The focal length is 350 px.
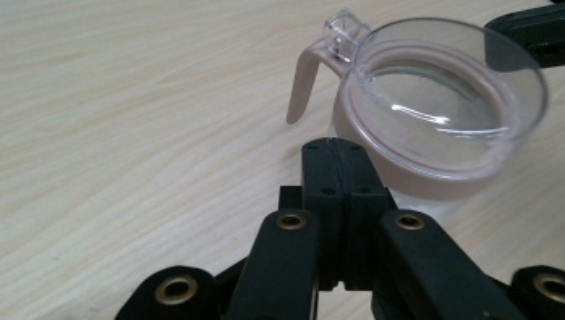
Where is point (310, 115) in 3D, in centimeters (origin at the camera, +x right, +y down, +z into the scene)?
(2.1, -3.3, 26.0)

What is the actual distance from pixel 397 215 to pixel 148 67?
0.254 meters

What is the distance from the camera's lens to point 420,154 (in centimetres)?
12.0

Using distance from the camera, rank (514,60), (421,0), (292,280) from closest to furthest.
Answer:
(292,280), (514,60), (421,0)

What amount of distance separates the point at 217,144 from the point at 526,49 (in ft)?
0.599

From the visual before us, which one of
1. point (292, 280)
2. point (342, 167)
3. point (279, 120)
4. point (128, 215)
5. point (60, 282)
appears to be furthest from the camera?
point (279, 120)

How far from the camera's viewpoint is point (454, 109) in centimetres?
12.4

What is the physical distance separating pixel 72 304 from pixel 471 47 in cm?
22.4

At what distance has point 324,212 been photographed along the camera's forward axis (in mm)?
83

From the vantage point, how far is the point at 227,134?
246mm

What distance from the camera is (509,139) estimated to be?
0.120 metres

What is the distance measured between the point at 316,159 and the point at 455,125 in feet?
0.180

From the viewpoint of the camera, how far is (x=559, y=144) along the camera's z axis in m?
0.260

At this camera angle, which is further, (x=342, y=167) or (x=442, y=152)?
(x=442, y=152)

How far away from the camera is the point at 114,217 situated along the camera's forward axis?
208mm

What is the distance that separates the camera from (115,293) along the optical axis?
18.4 centimetres

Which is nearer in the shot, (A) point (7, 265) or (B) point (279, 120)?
(A) point (7, 265)

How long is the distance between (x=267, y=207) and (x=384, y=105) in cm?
11.4

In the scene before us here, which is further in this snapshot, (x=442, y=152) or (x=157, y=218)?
(x=157, y=218)

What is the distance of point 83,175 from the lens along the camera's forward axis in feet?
0.730

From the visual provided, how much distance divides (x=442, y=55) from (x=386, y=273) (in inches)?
4.02

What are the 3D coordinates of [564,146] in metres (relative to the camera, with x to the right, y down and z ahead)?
(0.221, -0.011, 0.259)

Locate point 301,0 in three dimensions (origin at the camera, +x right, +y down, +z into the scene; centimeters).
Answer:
(1.9, -15.4, 34.3)
